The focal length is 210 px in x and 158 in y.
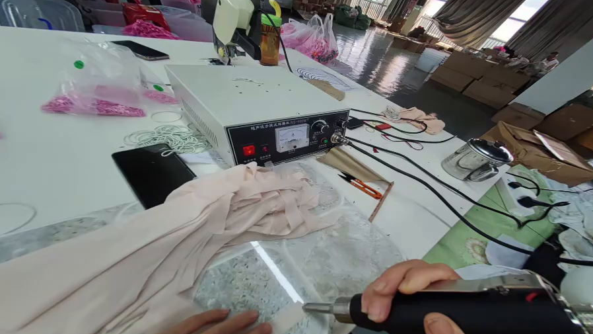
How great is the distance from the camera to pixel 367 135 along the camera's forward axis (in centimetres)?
57.5

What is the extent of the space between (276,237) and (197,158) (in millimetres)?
235

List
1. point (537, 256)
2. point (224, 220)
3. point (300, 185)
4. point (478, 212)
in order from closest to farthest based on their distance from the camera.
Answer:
point (224, 220)
point (300, 185)
point (537, 256)
point (478, 212)

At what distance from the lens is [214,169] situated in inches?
15.12

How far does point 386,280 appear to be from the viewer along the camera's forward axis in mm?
150

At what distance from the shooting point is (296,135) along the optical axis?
373mm

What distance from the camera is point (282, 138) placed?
1.186 ft

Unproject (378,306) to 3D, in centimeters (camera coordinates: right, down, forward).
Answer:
(6.0, 13.6, 14.4)

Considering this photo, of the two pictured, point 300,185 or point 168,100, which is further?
point 168,100

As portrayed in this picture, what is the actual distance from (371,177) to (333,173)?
0.086 metres

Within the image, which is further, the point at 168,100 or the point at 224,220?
the point at 168,100

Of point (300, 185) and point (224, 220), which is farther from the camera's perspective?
point (300, 185)

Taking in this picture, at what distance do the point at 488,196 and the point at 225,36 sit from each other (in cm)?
101.7

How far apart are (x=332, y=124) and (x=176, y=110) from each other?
0.356m

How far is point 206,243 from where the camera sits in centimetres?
25.3

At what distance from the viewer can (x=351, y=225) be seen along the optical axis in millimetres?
324

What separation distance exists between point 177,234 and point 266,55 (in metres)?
0.868

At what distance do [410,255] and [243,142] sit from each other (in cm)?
34.7

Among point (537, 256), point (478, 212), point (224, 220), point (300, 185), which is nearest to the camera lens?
point (224, 220)

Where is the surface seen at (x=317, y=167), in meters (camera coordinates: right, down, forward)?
(0.044, 0.001, 0.419)

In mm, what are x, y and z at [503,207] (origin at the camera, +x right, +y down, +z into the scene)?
(608, 156, 534)

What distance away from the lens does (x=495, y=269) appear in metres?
0.365

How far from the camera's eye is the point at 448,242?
0.406 meters
